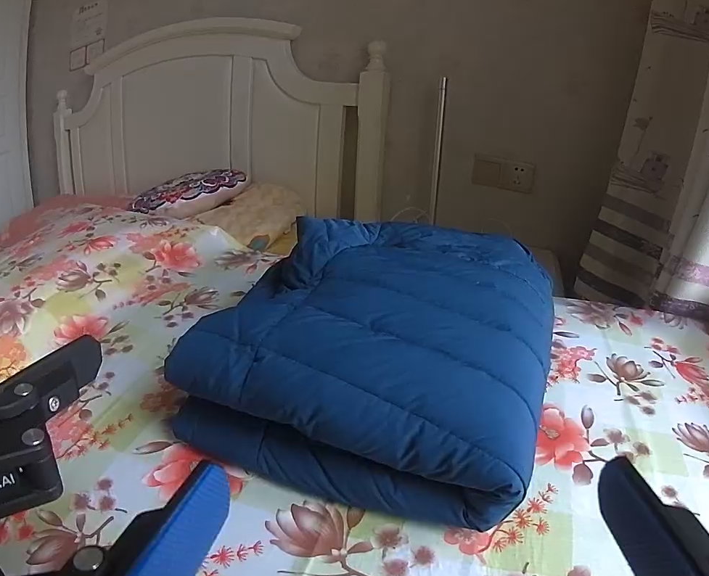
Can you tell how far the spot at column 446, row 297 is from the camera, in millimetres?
The depth is 367 millimetres.

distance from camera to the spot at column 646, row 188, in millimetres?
777 millimetres or so.

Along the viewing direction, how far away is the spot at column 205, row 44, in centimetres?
124.5 centimetres or so.

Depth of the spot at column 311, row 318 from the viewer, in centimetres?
33.0 centimetres, roughly.

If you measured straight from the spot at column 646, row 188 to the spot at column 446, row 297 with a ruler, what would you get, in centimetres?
~70.4 centimetres

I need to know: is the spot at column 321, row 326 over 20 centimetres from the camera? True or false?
True

